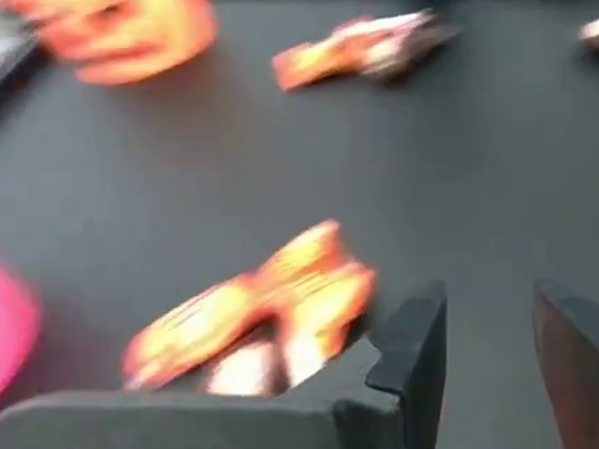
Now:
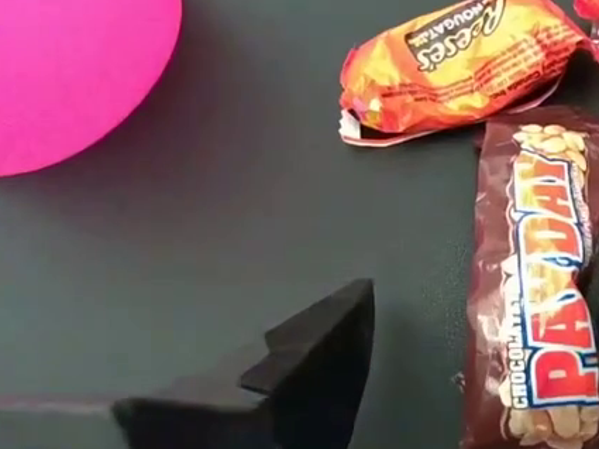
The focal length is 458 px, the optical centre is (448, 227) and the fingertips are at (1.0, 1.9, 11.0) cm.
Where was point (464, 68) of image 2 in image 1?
[199, 333]
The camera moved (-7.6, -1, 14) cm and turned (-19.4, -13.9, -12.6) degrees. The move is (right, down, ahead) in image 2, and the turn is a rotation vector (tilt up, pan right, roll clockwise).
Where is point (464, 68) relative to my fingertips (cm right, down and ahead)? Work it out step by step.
Match in image 1: (199, 333)
Lens distortion: small
With the camera's turn undone = (199, 333) rotated by (19.4, 13.9, 12.6) degrees = (330, 134)
Disparity in x = 330 - 464 = -134 px
Pixels from centre = 330 - 448 = -118 px
Depth = (focal length * move right - pixels from centre * move ahead) / disparity = (458 * (-7.6) - (-118) * 14) / (-134) = (-3480.8 - (-1652)) / (-134) = -1828.8 / (-134) = 13.6 cm
Right of the camera = (x - centre x) * depth / focal length = (464 - 448) * 13.6 / 458 = 0.5 cm
Down from the camera = (y - centre y) * depth / focal length = (68 - 227) * 13.6 / 458 = -4.7 cm
Offset = (right, down, depth) - fingertips = (0.5, -4.7, 13.6) - (1.0, 1.9, 11.0) = (-0.5, -6.6, 2.6) cm
Is that point where the fingertips would close? no
